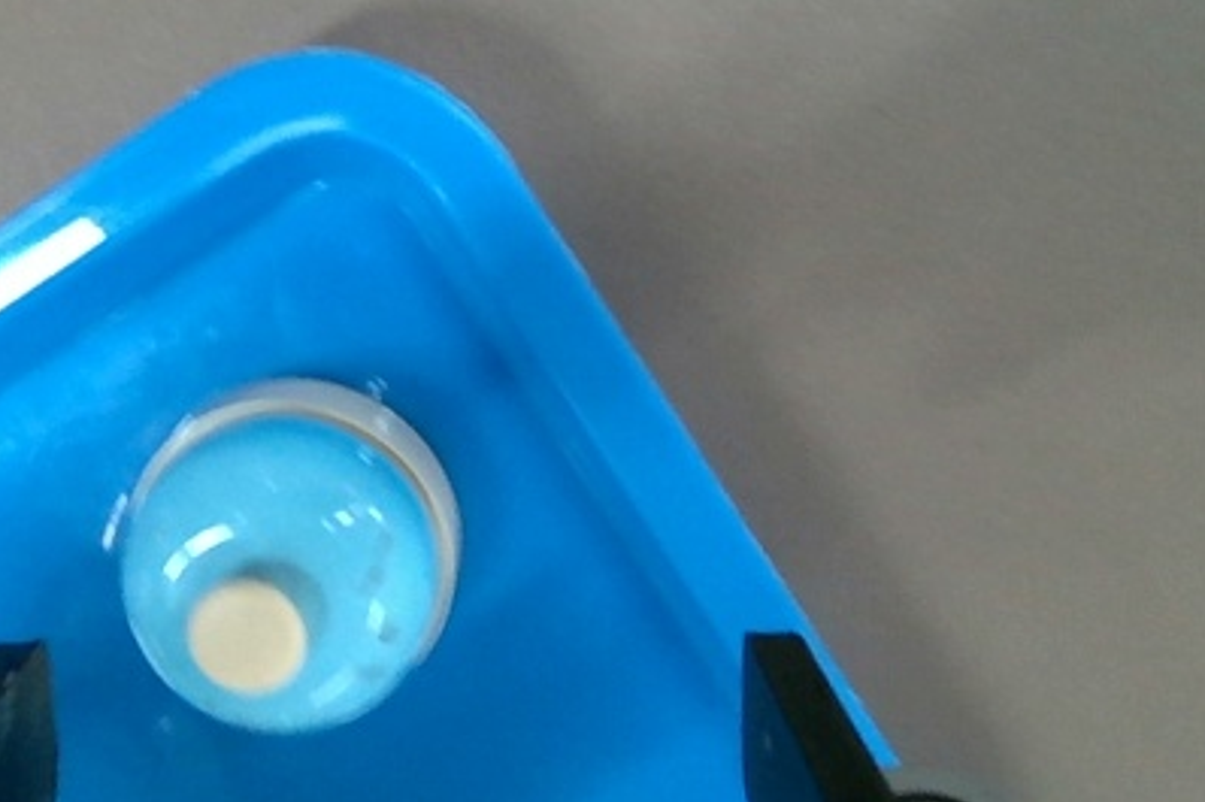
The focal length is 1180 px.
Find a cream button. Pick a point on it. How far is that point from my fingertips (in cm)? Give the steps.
Where the fingertips would meet: pixel (396, 658), depth ≈ 16.4 cm
Cream button: pixel (246, 640), depth ≈ 19.6 cm
Forward = object depth - fingertip depth = 19.6 - 16.4 = 3.2 cm
Right of the fingertips ≈ -2.7 cm
Down from the fingertips ≈ 0.9 cm
Straight-line distance = √(forward² + right² + down²) = √(3.2² + (-2.7)² + 0.9²) = 4.3 cm
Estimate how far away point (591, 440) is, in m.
0.20
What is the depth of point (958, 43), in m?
0.21
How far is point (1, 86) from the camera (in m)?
0.23
